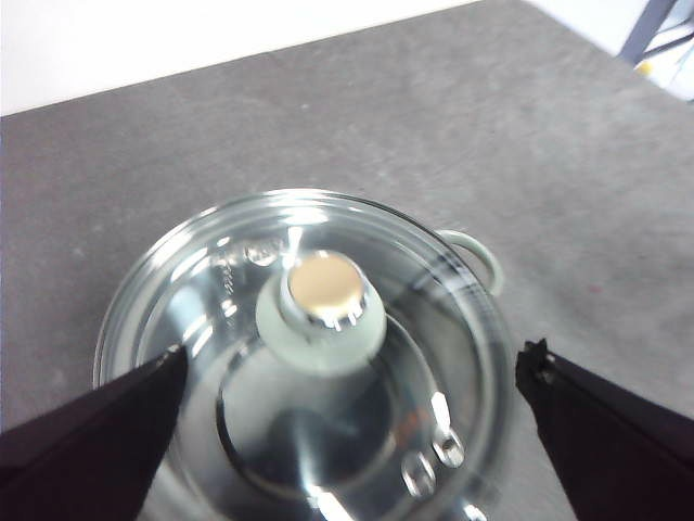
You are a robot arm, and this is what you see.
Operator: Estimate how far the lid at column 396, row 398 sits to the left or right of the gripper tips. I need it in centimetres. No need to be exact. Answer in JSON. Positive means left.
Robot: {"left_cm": -3}
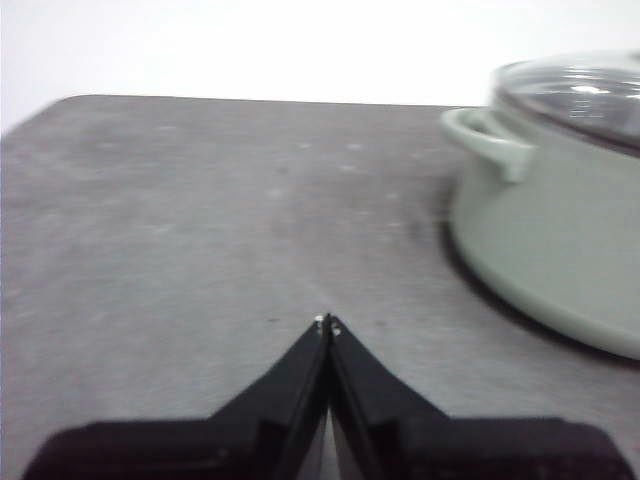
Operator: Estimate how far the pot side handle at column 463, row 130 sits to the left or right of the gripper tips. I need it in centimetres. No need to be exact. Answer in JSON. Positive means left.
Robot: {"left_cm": -8}
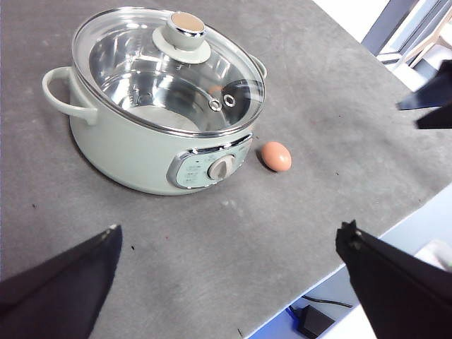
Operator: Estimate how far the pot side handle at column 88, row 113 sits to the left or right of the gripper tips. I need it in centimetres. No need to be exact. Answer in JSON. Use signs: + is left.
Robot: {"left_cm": 15}
